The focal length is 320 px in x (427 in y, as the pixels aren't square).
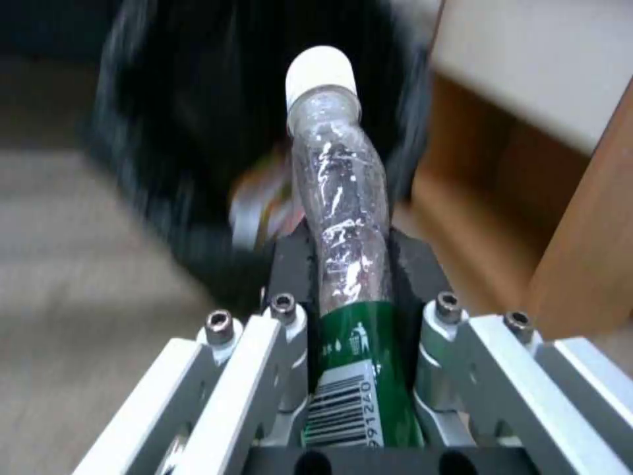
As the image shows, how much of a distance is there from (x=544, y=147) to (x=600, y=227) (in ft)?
1.22

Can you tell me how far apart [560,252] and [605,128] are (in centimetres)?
13.5

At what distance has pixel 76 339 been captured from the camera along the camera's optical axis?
42.5 cm

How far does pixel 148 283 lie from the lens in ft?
1.69

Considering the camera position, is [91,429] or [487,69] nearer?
[91,429]

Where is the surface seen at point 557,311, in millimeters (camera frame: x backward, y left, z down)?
(-527, -398, 89)

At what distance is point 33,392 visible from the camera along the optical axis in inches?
14.58

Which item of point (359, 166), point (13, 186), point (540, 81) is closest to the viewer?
point (359, 166)

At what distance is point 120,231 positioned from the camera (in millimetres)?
589

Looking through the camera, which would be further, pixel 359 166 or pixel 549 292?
pixel 549 292

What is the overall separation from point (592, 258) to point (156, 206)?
23.94 inches

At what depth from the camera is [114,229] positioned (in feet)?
1.93

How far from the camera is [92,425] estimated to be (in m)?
0.36

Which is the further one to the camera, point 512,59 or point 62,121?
point 62,121

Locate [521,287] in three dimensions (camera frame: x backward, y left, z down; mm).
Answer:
(-552, -354, 62)

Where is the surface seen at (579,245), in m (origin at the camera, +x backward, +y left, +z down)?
(-0.469, -0.386, 0.006)

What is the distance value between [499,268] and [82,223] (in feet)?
2.51

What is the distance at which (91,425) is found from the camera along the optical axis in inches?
14.08

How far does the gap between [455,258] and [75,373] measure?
644 millimetres

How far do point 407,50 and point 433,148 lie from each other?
0.56 m

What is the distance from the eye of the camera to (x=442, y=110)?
0.75 metres

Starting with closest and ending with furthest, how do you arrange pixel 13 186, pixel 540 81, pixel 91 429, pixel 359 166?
1. pixel 359 166
2. pixel 91 429
3. pixel 540 81
4. pixel 13 186

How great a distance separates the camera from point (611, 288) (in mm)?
550
